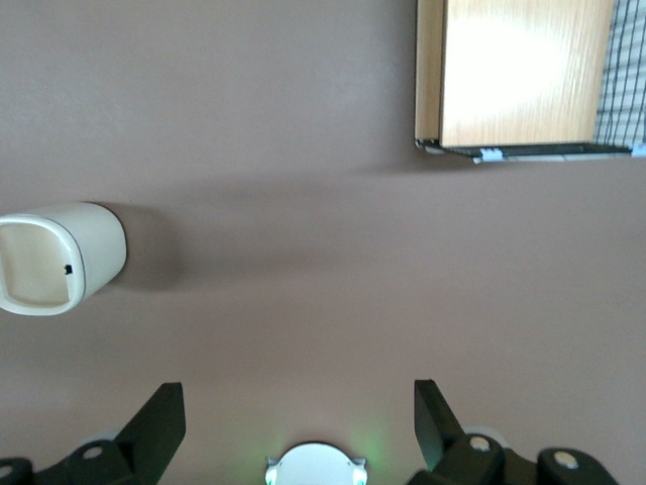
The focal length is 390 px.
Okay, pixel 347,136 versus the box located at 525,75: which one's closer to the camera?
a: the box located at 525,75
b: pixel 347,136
a
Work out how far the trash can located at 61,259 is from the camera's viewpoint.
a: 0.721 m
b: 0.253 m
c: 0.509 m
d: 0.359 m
c
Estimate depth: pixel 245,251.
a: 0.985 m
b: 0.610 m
b
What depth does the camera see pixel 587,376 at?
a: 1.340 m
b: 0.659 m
b
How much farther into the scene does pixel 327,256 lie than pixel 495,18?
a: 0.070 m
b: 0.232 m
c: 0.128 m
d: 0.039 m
b
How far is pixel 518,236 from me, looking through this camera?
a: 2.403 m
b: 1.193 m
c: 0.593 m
c
